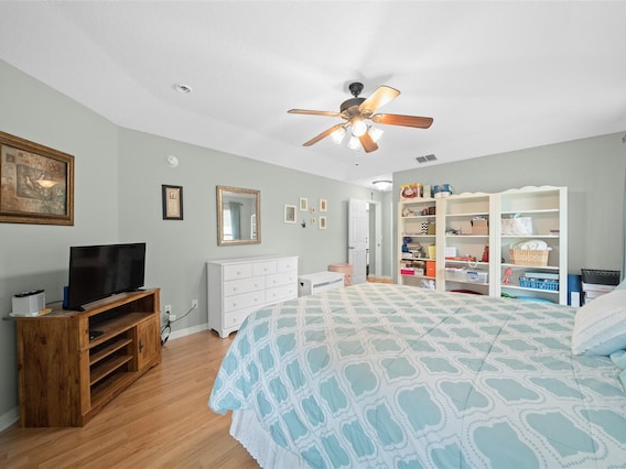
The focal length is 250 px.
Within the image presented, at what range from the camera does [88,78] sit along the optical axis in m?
2.08

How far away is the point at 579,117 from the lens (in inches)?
101

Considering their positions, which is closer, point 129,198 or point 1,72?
point 1,72

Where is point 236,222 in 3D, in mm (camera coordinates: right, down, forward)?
(-1092, -170, 3709)

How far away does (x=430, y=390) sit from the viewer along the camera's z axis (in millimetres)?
906

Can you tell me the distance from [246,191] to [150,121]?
1.37 metres

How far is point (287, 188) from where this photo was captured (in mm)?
4316

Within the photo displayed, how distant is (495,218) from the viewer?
3201 millimetres

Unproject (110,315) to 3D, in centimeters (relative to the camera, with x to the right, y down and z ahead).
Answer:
(-186, 75, 242)

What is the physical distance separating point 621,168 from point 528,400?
349 centimetres

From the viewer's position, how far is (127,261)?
7.86 feet

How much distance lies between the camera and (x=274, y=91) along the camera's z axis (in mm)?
2317

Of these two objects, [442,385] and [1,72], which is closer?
[442,385]

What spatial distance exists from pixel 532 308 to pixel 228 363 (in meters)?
2.11

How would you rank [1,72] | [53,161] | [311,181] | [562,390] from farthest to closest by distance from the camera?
[311,181]
[53,161]
[1,72]
[562,390]

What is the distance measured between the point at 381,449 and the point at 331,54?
2.24 m

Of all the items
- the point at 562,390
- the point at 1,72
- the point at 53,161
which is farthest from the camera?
the point at 53,161

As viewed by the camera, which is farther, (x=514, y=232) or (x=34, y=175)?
(x=514, y=232)

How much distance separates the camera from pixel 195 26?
1.63m

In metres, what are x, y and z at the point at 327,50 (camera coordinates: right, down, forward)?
(0.11, -1.28, 1.75)

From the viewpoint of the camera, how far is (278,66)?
1959 millimetres

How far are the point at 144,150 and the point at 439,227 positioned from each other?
3899 mm

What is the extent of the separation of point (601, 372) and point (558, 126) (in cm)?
301
